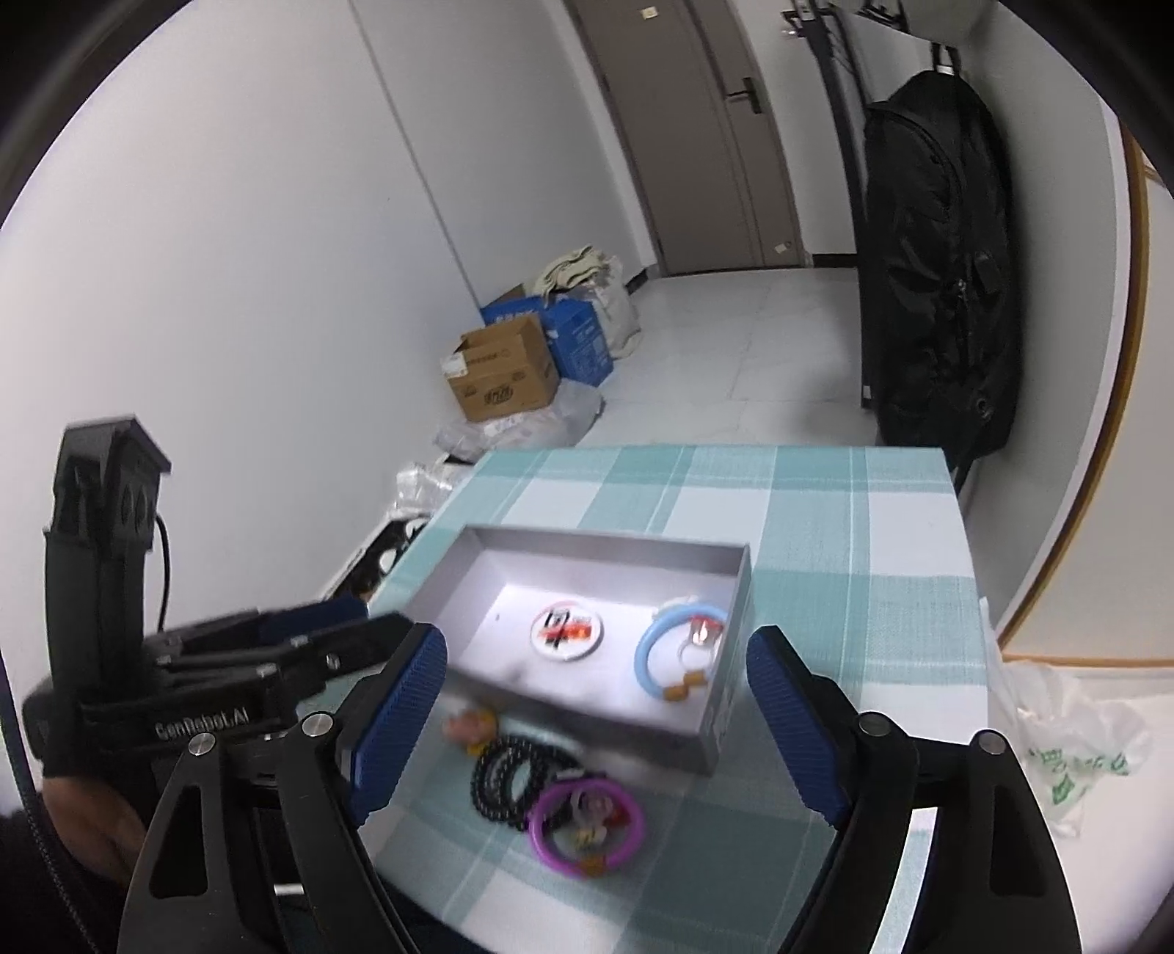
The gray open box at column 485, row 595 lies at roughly 0.304m from the camera.
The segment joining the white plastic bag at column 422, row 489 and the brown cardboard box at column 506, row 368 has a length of 0.385m.
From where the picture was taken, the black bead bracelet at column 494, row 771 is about 0.210m away.
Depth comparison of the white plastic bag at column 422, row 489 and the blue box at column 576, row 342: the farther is the blue box.
